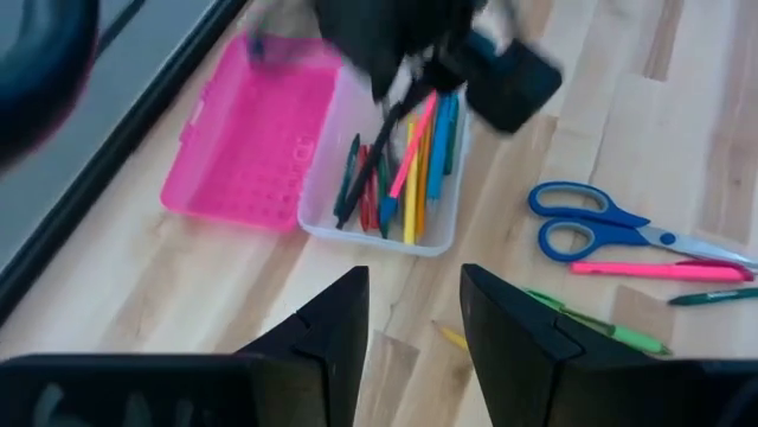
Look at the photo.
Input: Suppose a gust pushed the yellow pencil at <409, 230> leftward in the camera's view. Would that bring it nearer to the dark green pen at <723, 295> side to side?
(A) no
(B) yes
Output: (A)
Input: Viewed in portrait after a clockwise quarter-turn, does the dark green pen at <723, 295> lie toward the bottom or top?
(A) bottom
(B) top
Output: (A)
